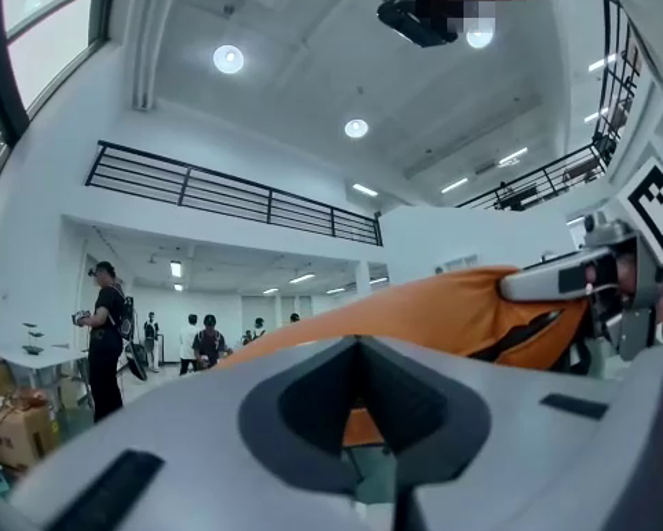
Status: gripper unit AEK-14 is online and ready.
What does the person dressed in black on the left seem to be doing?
Standing and holding a device
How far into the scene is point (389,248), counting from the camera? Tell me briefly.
The picture puts point (389,248) at a depth of 4.98 m.
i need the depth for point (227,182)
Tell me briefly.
The distance between the lens and point (227,182) is 3.32 m.
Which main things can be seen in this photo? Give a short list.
People, railings, ceiling lights, a table, cardboard boxes, orange material, gripper
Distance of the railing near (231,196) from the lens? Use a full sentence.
The range from the camera to the railing near (231,196) is 3.31 m.
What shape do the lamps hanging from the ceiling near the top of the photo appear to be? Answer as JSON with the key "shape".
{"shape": "round"}
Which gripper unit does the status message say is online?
AEK-14
